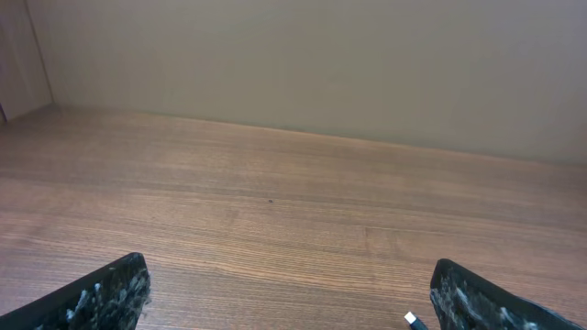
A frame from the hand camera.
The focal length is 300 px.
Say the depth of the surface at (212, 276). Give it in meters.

0.293

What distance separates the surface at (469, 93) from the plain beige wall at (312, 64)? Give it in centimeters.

31.3

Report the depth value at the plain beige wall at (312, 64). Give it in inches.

22.4

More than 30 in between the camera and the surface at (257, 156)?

no

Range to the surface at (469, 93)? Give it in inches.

22.8

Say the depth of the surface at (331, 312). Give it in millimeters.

273

